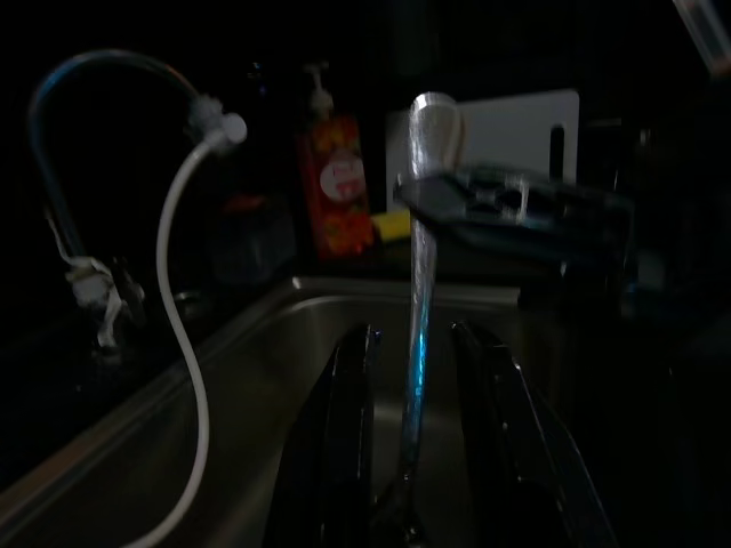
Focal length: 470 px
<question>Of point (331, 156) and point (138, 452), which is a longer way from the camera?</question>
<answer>Point (331, 156)</answer>
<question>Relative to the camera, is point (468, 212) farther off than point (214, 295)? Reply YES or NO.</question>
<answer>NO</answer>
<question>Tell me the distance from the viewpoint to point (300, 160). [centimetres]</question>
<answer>64.2 centimetres</answer>
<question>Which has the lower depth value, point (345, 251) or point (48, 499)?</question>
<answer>Point (48, 499)</answer>
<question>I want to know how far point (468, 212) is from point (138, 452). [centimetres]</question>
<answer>42.0 centimetres</answer>
